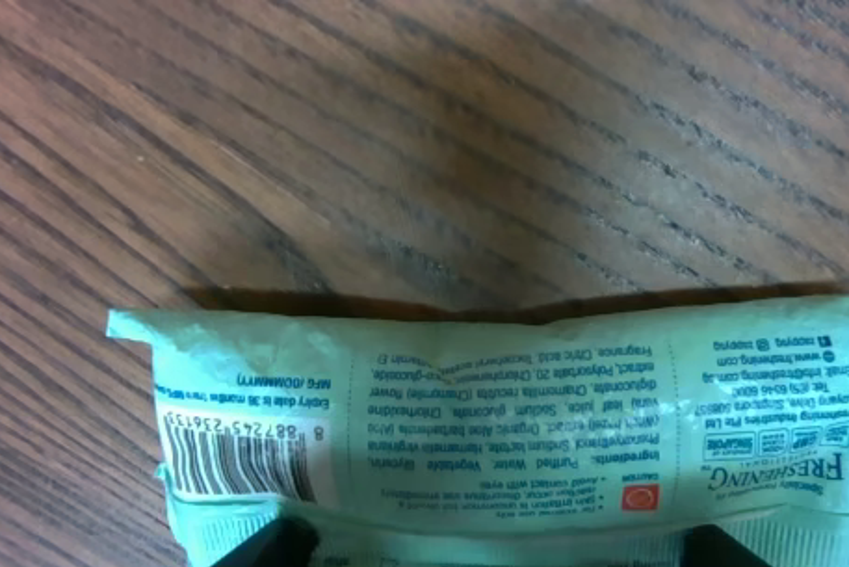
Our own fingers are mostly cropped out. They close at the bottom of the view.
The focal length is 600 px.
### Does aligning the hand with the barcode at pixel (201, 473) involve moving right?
No.

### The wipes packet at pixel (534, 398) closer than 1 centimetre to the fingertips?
No.

